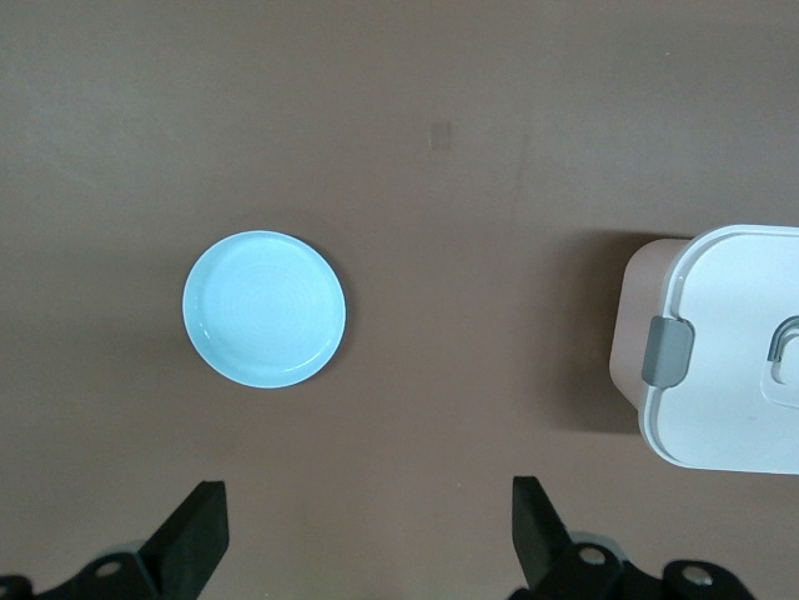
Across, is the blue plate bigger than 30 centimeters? No
